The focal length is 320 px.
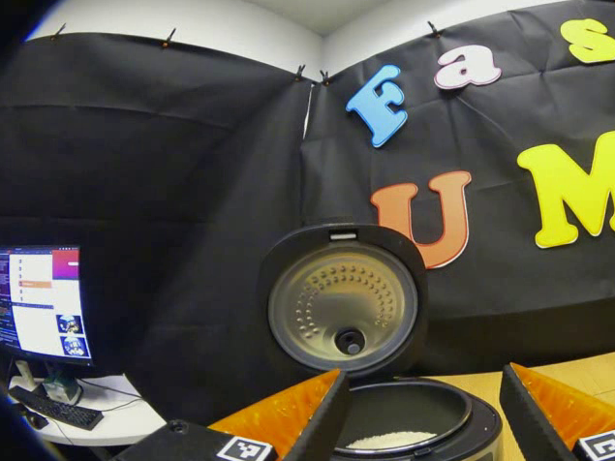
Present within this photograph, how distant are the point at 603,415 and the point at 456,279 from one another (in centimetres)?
67.6

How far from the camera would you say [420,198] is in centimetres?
78.2

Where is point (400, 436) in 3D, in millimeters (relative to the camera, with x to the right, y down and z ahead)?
(93, 312, 313)

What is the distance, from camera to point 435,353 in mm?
674

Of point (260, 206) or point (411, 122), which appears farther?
point (260, 206)

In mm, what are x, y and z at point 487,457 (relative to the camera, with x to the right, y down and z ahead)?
(124, 221, 158)

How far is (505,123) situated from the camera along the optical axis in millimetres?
623

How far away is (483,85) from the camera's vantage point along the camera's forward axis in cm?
67.6

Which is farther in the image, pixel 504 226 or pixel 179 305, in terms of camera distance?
pixel 179 305

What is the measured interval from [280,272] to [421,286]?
0.583 feet

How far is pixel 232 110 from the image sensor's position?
39.07 inches

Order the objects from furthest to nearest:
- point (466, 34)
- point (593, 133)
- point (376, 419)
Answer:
1. point (466, 34)
2. point (593, 133)
3. point (376, 419)

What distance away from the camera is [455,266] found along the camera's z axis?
675 mm

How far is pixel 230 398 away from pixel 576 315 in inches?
38.07

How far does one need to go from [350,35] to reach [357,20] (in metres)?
0.16

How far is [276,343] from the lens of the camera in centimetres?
34.8

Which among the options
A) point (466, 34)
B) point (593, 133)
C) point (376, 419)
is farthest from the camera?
point (466, 34)

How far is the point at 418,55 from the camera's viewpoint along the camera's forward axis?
2.804 ft

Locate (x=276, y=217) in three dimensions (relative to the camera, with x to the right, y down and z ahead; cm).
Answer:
(-10.3, -4.7, 100.2)

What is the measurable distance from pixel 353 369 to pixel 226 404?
0.64 m

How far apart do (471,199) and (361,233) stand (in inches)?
19.34

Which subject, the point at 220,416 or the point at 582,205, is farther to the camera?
the point at 220,416

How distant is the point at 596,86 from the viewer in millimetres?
432
